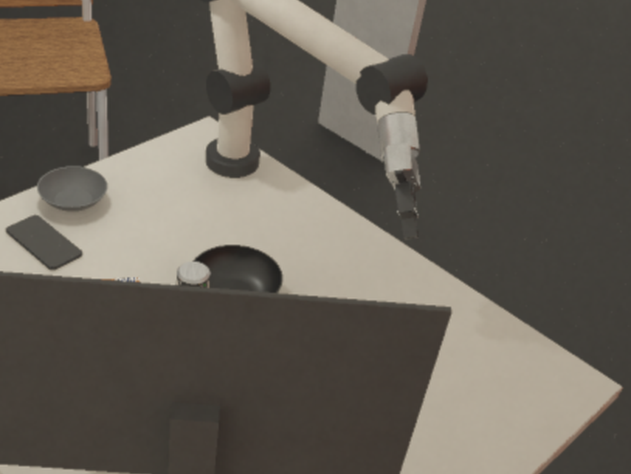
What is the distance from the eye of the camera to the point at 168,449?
1040 mm

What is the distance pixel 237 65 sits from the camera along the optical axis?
170.9 cm

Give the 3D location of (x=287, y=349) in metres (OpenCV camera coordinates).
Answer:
(-0.030, 0.121, 0.936)

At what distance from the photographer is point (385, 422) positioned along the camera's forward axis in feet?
3.332

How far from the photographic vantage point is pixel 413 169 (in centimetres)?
151.4

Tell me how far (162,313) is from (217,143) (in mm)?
977

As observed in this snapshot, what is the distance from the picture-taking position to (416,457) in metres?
1.320

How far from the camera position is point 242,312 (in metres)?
0.900

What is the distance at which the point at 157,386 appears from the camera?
3.177 feet

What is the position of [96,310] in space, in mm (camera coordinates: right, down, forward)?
(-227, 76, 893)

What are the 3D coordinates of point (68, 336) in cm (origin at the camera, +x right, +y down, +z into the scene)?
(-26.4, 10.7, 91.6)

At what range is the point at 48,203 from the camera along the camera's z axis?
1639 millimetres

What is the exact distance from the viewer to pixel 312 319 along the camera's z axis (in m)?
0.909
